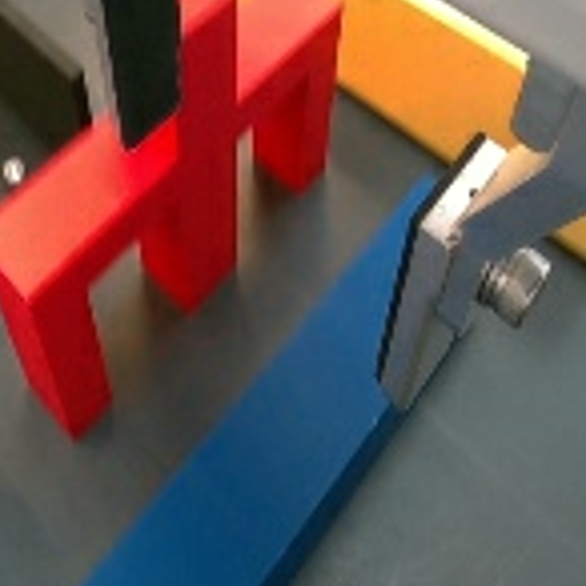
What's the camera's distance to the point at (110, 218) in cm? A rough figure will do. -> 20 centimeters
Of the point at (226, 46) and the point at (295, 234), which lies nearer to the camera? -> the point at (226, 46)
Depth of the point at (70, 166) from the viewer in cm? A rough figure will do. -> 21 centimeters
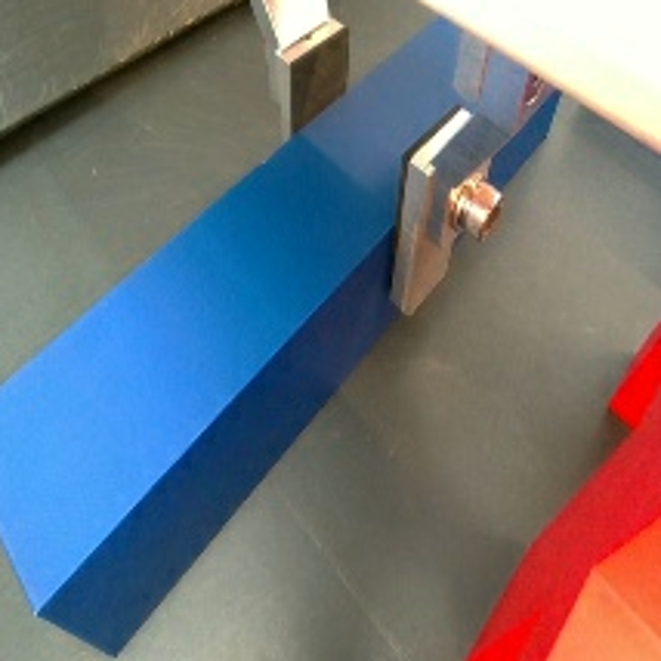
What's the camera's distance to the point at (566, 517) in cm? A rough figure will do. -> 10 centimeters
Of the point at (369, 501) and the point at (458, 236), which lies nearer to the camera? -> the point at (369, 501)
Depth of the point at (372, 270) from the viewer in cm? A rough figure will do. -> 14 centimeters
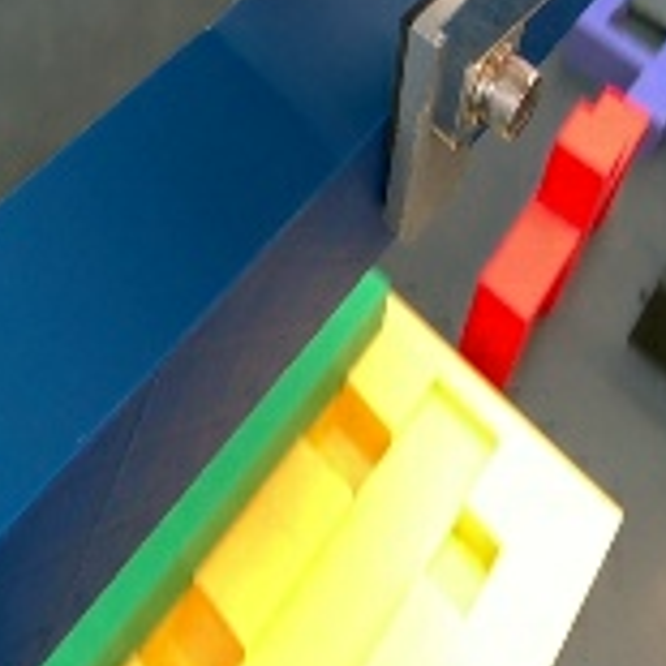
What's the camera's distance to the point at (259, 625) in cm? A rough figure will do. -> 29 centimeters
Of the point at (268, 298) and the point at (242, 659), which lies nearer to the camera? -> the point at (268, 298)
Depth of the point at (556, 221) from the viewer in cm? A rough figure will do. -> 38 centimeters
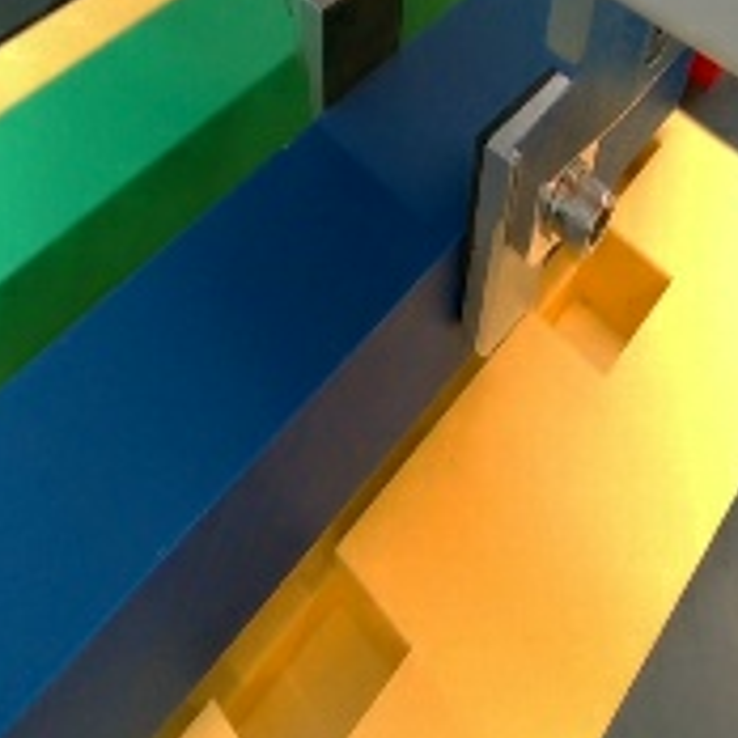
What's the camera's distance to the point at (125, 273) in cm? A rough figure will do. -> 16 centimeters
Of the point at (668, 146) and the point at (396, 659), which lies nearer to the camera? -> the point at (396, 659)
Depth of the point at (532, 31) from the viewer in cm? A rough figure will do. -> 15 centimeters
